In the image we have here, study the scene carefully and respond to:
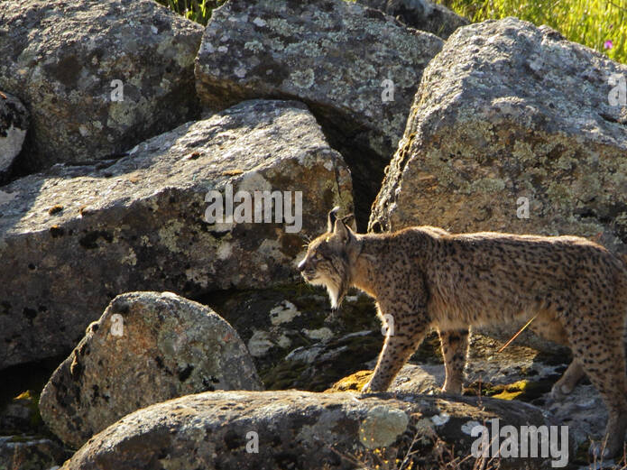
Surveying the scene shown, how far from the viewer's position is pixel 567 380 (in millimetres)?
6969

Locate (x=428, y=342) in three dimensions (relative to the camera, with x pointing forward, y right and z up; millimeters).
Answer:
(7882, 744, -700)

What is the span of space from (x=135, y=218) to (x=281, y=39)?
2152 millimetres

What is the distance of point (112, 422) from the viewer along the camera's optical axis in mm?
6875

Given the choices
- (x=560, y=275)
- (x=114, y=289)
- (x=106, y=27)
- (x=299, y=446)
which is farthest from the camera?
(x=106, y=27)

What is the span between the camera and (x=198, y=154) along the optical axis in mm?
8353

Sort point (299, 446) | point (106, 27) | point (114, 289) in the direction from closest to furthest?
point (299, 446)
point (114, 289)
point (106, 27)

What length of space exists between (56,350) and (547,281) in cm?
320

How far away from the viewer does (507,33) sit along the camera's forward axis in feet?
27.5

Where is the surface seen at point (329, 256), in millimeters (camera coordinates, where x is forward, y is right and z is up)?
(7188, 96, -129)

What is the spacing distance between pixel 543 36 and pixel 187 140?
8.58ft

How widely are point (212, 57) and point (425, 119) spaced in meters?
2.08

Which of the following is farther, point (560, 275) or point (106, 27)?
point (106, 27)

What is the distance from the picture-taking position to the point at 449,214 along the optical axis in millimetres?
7637

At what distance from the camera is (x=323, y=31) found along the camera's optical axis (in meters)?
9.35

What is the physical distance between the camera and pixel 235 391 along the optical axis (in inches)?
242

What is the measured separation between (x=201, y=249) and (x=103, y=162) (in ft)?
4.11

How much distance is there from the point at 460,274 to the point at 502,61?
1846 mm

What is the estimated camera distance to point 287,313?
792 cm

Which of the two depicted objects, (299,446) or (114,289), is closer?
(299,446)

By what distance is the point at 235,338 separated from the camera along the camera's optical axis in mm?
7029

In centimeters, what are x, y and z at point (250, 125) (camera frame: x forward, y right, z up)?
(857, -45, 78)
